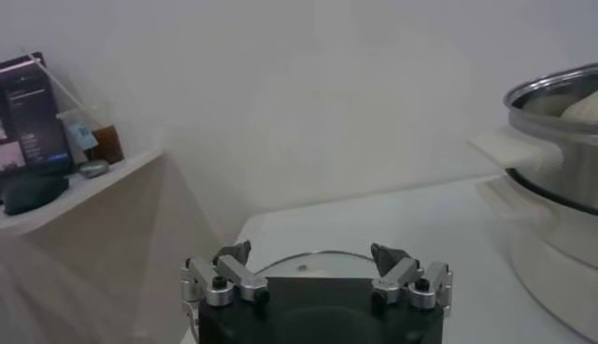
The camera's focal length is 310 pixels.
Could you estimate how much farther the spot at pixel (x=203, y=237) is from the camera than the spot at pixel (x=576, y=22)? Report lengths in cm. Digits only. 28.9
How far back from the lens is the spot at pixel (x=180, y=324)? Report lengths in cm. Digits only. 94.7
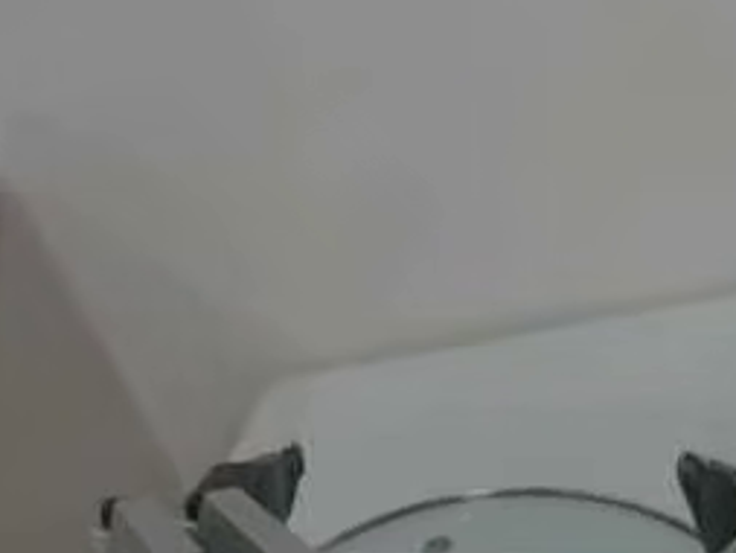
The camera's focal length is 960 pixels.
How far back from the lens is the spot at pixel (x=481, y=504)? Report lengths in cm. Digits only. 51.2
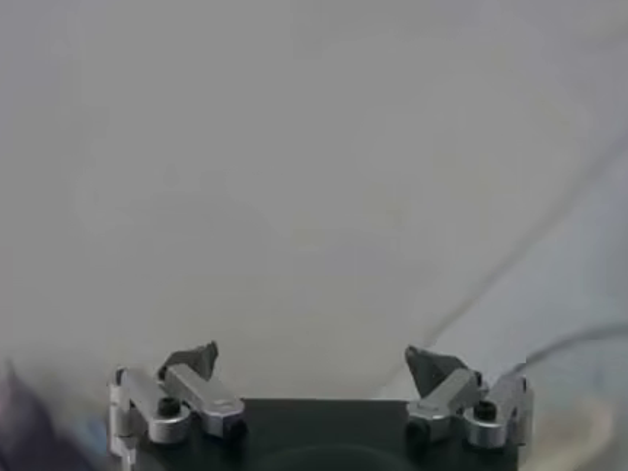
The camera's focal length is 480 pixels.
How far back from the lens is the spot at pixel (x=433, y=315)? Report lengths in cm. Digits only. 65.3
